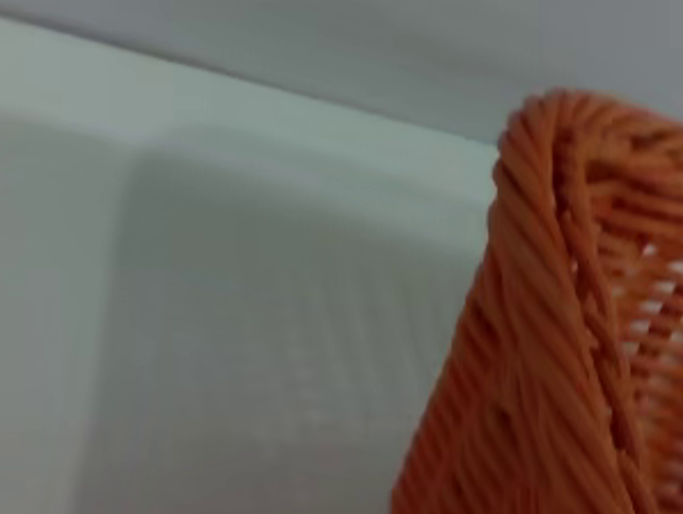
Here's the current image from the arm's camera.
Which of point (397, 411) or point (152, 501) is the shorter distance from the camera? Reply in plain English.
Measured from the camera, the closer of point (397, 411) and point (152, 501) is point (152, 501).

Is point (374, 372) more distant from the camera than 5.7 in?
Yes.

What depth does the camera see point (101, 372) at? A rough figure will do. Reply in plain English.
The photo places point (101, 372) at a depth of 12 in.

